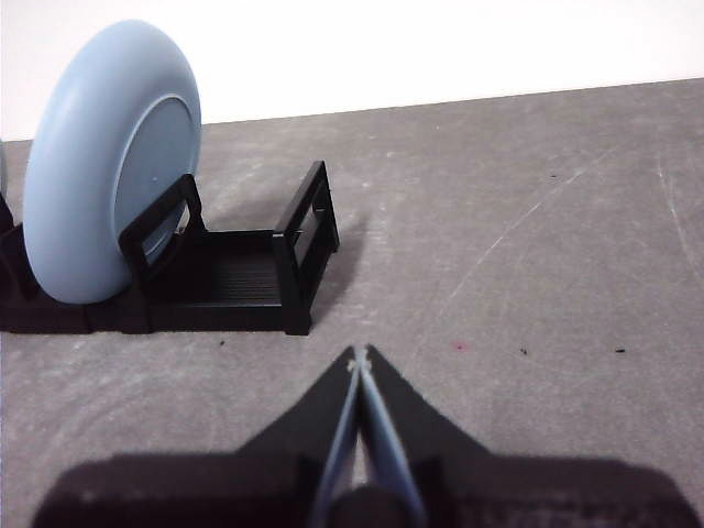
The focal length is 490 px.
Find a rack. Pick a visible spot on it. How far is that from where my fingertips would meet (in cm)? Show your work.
Where the fingertips would meet: pixel (360, 358), depth ≈ 13.4 cm
Rack: pixel (213, 279), depth ≈ 40.0 cm
Ahead = object depth - fingertip depth = 40.0 - 13.4 = 26.6 cm
Right of the fingertips ≈ -11.8 cm
Down from the fingertips ≈ -1.2 cm
Straight-line distance = √(ahead² + right² + down²) = √(26.6² + (-11.8)² + (-1.2)²) = 29.1 cm
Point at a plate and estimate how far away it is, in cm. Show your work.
Position in the image: (118, 134)
Edge pixels: (36, 278), (175, 45)
Span in pixels = √((175 - 36)² + (278 - 45)²) = 271 px
True span ≈ 17.3 cm
Depth = focal length × true span / span in pixels = 490 × 17.3 / 271 = 31.3 cm
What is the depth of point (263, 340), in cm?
33.6
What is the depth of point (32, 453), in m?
0.276
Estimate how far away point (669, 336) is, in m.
0.291
